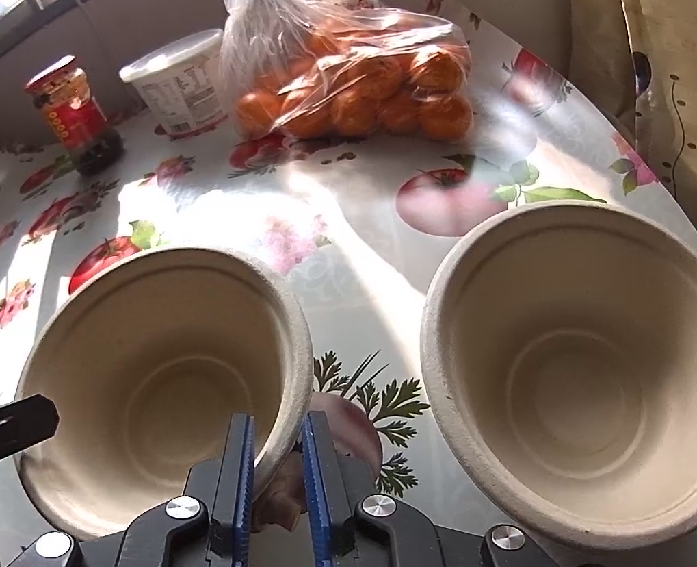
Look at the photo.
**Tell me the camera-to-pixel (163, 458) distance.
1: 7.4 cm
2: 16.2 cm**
2

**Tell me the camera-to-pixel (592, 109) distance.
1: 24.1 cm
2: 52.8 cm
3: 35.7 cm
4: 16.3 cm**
1

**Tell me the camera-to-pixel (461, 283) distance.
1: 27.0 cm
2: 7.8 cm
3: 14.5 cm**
3

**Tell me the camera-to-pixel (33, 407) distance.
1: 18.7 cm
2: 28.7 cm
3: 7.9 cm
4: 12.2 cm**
4

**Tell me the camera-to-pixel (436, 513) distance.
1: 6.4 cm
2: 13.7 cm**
2

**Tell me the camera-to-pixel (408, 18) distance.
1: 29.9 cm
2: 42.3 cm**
1

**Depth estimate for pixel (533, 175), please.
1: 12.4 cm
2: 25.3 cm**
2

